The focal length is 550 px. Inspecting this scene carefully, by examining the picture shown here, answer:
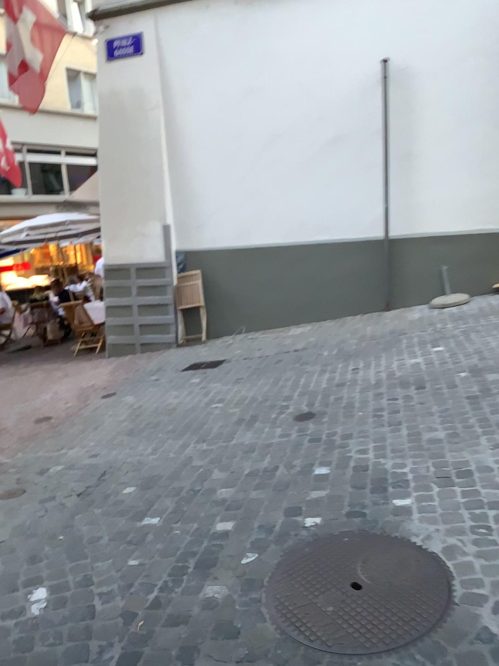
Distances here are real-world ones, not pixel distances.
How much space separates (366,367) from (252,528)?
2.47 metres

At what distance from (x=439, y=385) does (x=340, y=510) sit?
5.65 ft

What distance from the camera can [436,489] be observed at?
8.79 ft

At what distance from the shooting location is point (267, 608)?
6.76 feet

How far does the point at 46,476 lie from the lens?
148 inches

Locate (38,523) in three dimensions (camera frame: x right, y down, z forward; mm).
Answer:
(-1135, 1068, 3008)

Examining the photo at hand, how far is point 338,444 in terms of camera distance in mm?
3414

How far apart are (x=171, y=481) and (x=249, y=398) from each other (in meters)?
1.47

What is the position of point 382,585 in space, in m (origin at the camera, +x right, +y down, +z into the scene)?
(0.50, 0.98, 2.09)

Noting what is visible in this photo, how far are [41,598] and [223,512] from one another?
924 mm

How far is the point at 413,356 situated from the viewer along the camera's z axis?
4.80 m

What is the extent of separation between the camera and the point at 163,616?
2115 millimetres

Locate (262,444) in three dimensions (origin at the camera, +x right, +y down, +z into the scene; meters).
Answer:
(0.09, 0.78, 3.65)

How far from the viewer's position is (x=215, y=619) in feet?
6.74

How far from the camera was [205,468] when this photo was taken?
3.44 meters

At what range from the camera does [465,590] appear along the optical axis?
200 cm

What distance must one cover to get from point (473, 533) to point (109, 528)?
5.71ft
